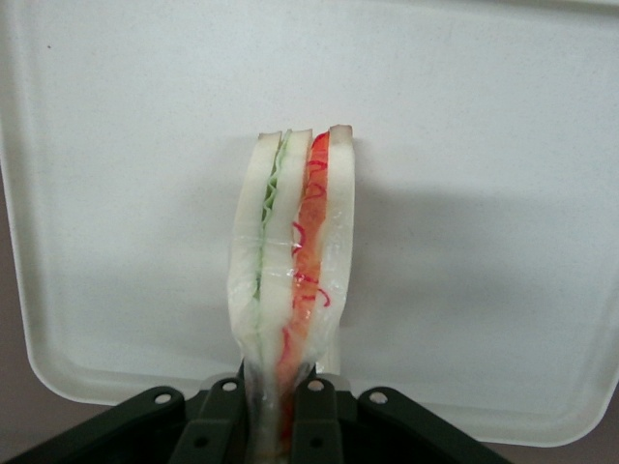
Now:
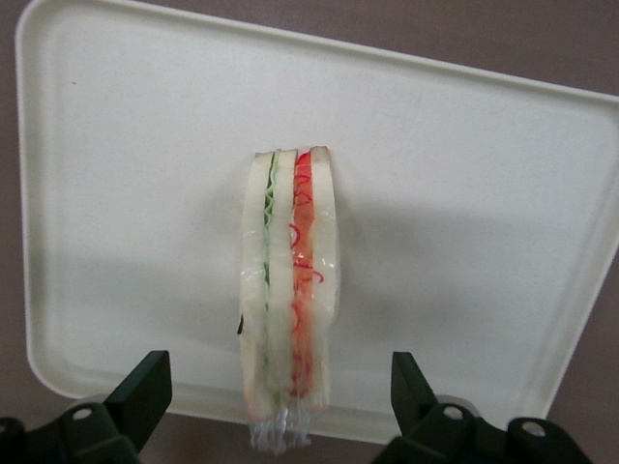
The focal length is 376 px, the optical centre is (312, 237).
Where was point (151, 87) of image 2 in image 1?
[137, 45]
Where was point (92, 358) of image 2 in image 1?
[98, 358]
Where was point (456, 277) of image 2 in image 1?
[500, 244]
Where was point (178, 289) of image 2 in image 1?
[186, 277]
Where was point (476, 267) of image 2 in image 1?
[523, 230]
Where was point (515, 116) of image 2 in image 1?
[565, 45]
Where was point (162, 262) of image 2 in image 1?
[166, 247]
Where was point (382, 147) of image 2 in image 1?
[408, 96]
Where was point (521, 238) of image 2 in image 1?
[575, 193]
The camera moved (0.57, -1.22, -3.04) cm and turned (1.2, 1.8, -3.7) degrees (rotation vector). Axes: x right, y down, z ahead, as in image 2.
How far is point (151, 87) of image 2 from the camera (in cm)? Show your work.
In image 1: (137, 45)
Lens distortion: small
With the camera's turn undone = (137, 45) rotated by (-1.2, -1.8, 3.7) degrees = (137, 41)
Disparity in y = 41 - 87 = -46 px
Pixels from centre = 41 - 237 = -196 px
Depth = (focal length * move down - pixels from centre * move ahead) / disparity = (376 * (-1.22) - (-196) * (-3.04)) / (-46) = (-458.72 - 595.84) / (-46) = -1054.56 / (-46) = 22.9 cm
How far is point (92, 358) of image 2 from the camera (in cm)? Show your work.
In image 1: (98, 358)
Lens distortion: small
With the camera's turn undone = (98, 358) rotated by (-1.2, -1.8, 3.7) degrees = (73, 354)
Disparity in x = 73 - 92 = -19 px
Pixels from centre = 73 - 312 = -239 px
Depth = (focal length * move right - pixels from centre * move ahead) / disparity = (376 * 0.57 - (-239) * (-3.04)) / (-19) = (214.32 - 726.56) / (-19) = -512.24 / (-19) = 27.0 cm
